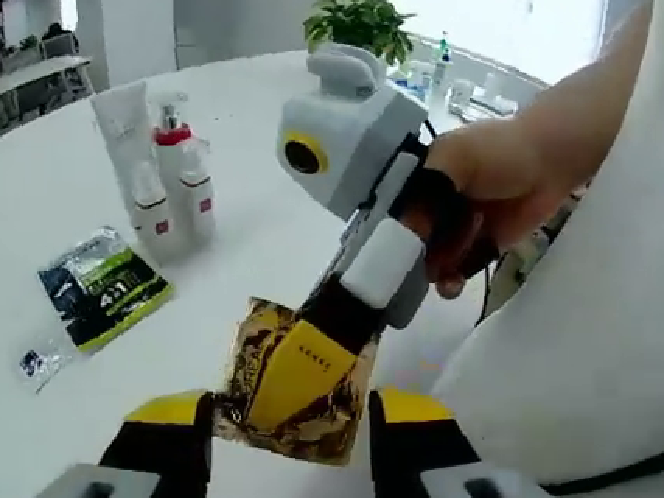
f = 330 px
[request] How far back is the spot at [457, 13] relative to the spot at [471, 251], as seen by the camera in centimeters? Tell me briefly.
[reply] 158.8 cm more distance.
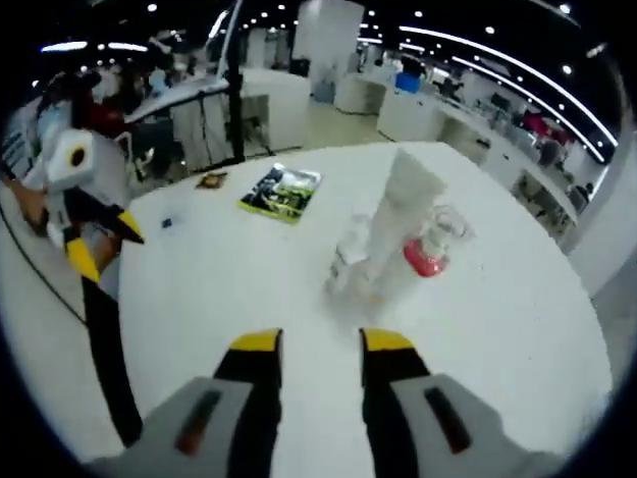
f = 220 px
[request] How far back is the spot at [341, 72] relative to the spot at [252, 216], as seen by the camera in centimeters? Tell me briefly.
[reply] 243.9 cm more distance.
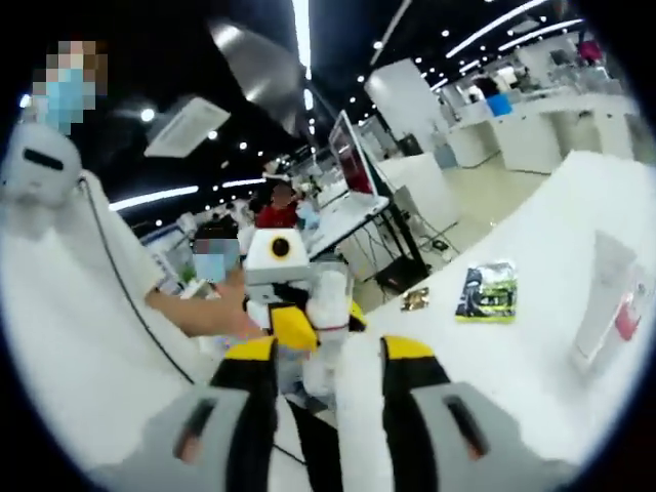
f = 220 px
[request] How far back is the spot at [388, 89] relative to the spot at [296, 282], as seen by the camera in centimeters? Tell me briefly.
[reply] 317.0 cm more distance.
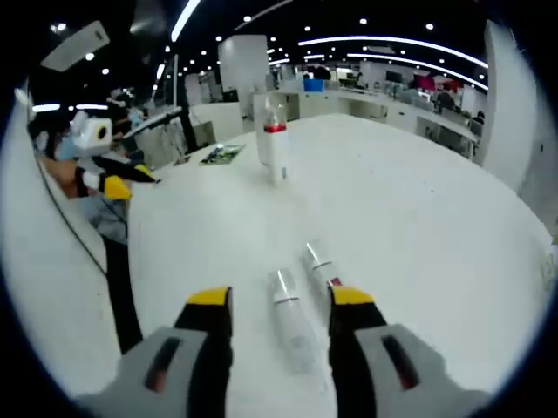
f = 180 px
[request] How far back is the spot at [218, 89] relative to the spot at [411, 241], as seen by the camera in centimeters? Tell me briefly.
[reply] 401.5 cm more distance.
